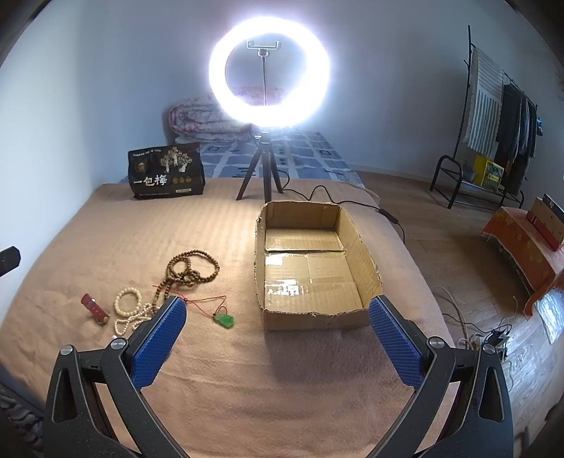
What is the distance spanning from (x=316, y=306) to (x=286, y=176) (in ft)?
1.778

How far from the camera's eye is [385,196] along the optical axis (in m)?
1.417

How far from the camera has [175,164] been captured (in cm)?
54.7

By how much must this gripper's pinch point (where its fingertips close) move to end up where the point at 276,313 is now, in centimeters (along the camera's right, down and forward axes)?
(-0.2, 5.3, 10.6)

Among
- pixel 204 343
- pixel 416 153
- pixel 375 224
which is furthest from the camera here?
pixel 416 153

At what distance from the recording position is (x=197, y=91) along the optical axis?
48.66 inches

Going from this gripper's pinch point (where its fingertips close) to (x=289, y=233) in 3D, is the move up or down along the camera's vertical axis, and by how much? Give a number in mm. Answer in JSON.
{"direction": "up", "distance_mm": 38}

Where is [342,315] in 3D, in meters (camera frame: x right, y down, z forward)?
(0.079, 0.099, 0.241)

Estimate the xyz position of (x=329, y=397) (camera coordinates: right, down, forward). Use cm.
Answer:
(6.4, 20.1, 20.5)

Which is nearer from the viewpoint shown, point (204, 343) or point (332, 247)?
point (204, 343)

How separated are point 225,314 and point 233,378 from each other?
10.1 cm

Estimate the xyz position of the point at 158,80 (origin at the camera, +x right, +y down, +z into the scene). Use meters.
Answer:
(-0.667, -0.862, 0.850)

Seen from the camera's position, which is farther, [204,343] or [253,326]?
[253,326]

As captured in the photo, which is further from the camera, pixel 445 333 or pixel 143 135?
pixel 143 135

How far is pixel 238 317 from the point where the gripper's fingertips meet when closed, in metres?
0.198

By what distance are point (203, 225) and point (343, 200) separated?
1.270 feet

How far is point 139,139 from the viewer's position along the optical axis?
84.5 centimetres

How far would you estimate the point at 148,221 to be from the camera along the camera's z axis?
481 mm

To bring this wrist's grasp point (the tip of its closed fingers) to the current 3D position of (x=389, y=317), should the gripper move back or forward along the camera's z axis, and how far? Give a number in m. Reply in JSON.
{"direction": "back", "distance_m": 0.047}

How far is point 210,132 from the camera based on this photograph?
1123 mm

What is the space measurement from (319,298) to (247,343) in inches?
5.10

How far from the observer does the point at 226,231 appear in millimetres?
462

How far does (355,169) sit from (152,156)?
168.7 centimetres

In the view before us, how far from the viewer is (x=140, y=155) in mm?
512

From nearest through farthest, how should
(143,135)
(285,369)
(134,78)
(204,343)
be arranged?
(285,369)
(204,343)
(134,78)
(143,135)

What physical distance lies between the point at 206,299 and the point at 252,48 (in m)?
0.499

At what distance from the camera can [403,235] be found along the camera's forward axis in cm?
104.0
